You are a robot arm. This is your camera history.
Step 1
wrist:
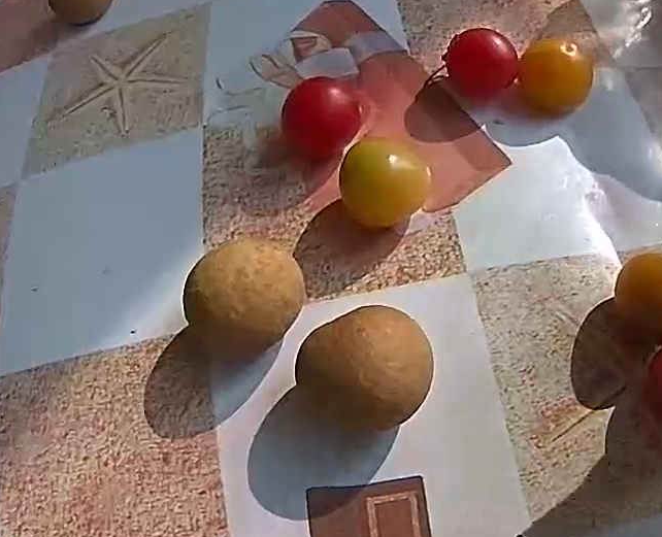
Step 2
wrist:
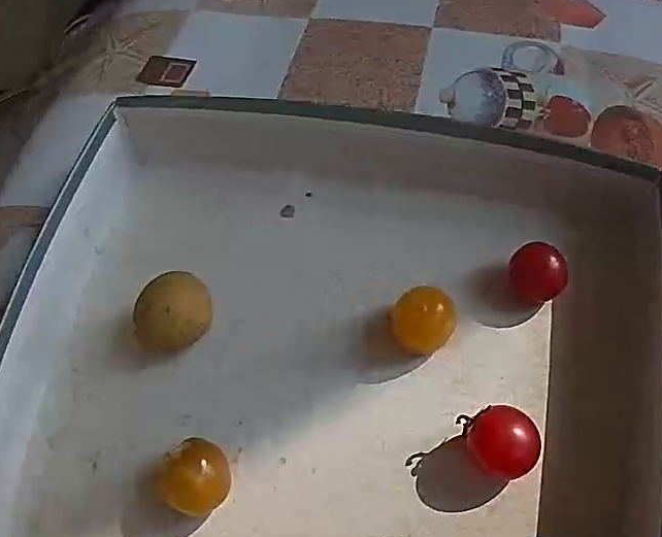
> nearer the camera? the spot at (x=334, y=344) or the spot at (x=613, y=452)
The spot at (x=613, y=452)
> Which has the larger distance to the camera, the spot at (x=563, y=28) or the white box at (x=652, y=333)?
The spot at (x=563, y=28)
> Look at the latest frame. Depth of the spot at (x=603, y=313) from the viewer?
20.7 cm
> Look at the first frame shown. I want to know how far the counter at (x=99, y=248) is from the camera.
16.9 cm
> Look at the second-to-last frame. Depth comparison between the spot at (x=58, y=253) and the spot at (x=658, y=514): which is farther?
The spot at (x=58, y=253)
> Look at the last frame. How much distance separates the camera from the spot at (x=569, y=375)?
19.5 cm
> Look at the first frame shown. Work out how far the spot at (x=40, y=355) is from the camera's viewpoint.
15.6 cm
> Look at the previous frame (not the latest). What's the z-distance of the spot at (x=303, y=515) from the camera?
12.6 cm
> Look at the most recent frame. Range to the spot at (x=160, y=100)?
23.5 cm
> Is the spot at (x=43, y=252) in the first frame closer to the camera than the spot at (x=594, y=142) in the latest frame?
Yep
